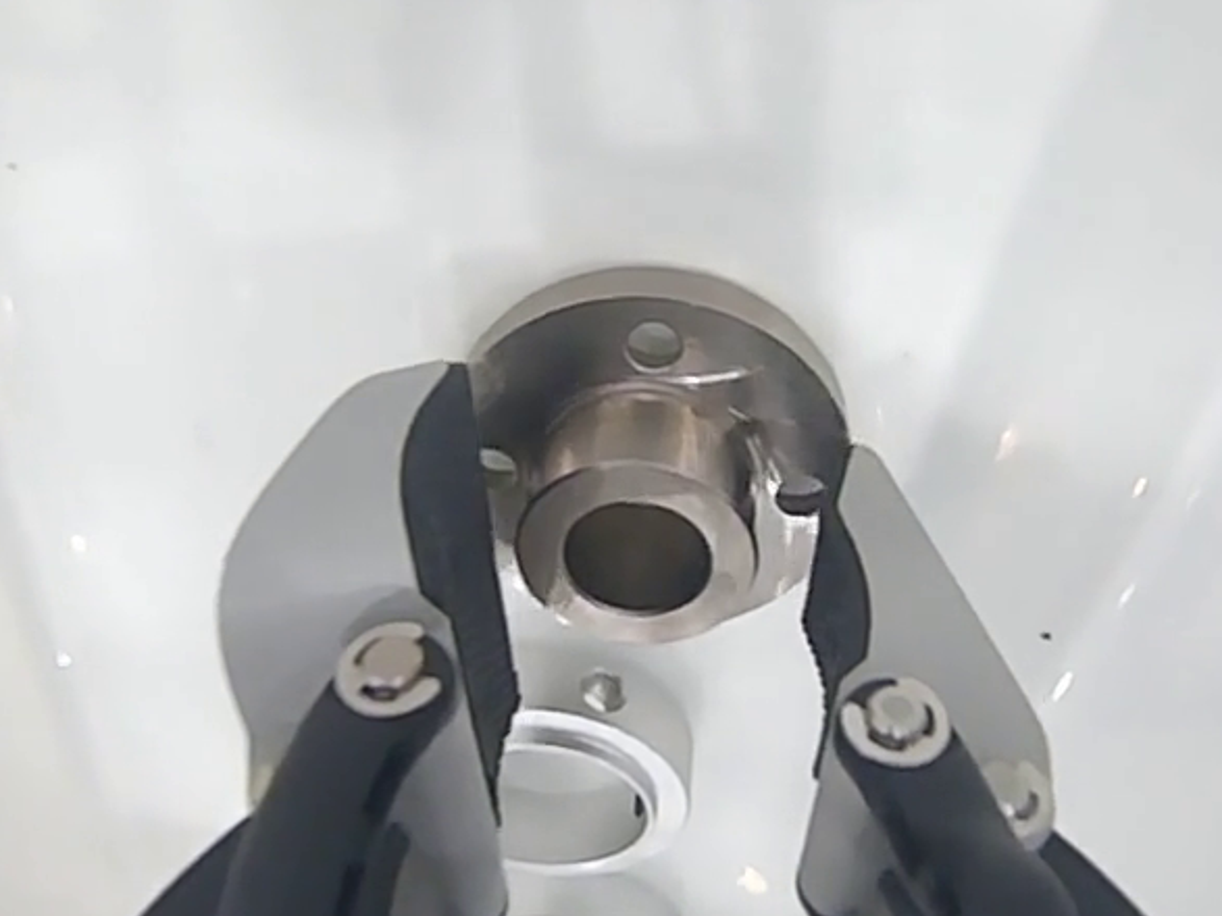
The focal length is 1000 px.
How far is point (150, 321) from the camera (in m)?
0.136
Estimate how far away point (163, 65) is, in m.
0.114
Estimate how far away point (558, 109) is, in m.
0.114
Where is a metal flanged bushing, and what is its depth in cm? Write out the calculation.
Position in the image: (665, 429)
Opposite edges: (636, 269), (695, 633)
Size in the image = √((695 − 636)² + (633 − 269)²) = 369 px
Actual size ≈ 4.8 cm
Depth = focal length × actual size ÷ size in the image = 1000 × 4.8 ÷ 369 = 13.0 cm
